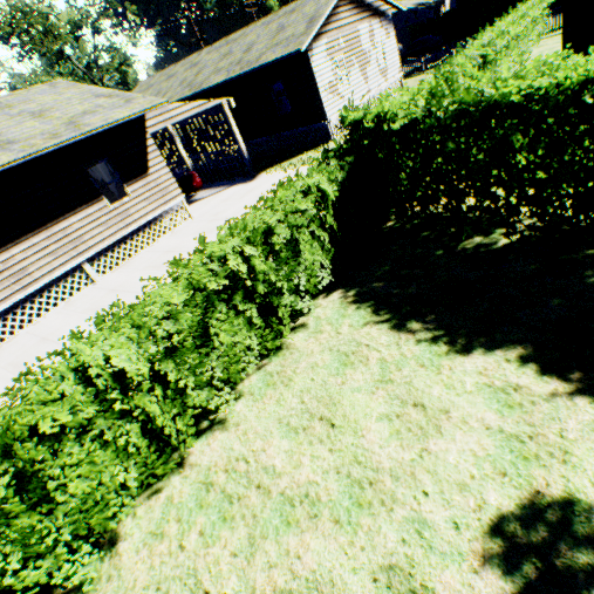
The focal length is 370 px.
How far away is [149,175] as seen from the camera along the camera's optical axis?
16.0 meters

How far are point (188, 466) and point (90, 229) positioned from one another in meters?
11.7

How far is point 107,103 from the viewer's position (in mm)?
15187

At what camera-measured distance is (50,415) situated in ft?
14.3

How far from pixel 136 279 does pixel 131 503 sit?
9952 millimetres

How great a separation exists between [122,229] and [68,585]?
509 inches

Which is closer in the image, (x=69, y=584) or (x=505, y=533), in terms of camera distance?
(x=505, y=533)

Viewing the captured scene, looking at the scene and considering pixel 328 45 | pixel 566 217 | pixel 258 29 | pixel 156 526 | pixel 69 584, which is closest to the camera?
pixel 69 584

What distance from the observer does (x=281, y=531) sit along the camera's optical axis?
4310 mm

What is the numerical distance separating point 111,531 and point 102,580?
635mm

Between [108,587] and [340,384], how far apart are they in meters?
3.86

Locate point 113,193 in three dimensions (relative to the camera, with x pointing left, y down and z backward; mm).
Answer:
(9280, -5191, -20285)

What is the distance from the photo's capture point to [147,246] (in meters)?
16.2

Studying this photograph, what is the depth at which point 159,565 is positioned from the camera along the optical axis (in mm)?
4564

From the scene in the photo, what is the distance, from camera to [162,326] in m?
5.23

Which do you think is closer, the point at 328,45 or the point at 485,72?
the point at 485,72

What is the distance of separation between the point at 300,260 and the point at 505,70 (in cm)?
519

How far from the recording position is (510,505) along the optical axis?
3.58m

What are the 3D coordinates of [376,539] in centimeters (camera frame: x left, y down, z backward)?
(-86, 259, -383)

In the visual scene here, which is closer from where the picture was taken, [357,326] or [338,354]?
[338,354]

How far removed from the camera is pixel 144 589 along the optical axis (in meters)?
4.39

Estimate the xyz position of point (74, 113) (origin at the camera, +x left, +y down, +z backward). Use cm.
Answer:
(794, -657, -1457)

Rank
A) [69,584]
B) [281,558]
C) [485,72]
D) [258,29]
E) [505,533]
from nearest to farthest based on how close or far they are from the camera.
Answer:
1. [505,533]
2. [281,558]
3. [69,584]
4. [485,72]
5. [258,29]
